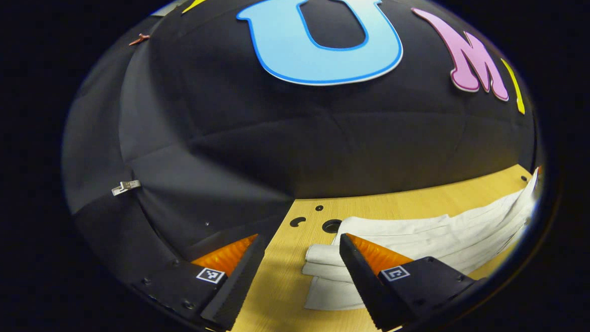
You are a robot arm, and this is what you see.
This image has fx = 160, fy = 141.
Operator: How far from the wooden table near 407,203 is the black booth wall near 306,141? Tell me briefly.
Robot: Estimated: 12.9 inches.
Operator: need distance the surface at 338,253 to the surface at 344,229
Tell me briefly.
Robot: Best guess: 3.4 inches.
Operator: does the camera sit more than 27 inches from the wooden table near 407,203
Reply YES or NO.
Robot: NO
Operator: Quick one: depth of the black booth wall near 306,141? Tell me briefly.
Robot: I'd say 13.4 inches.
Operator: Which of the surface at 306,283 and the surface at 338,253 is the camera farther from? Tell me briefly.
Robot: the surface at 338,253
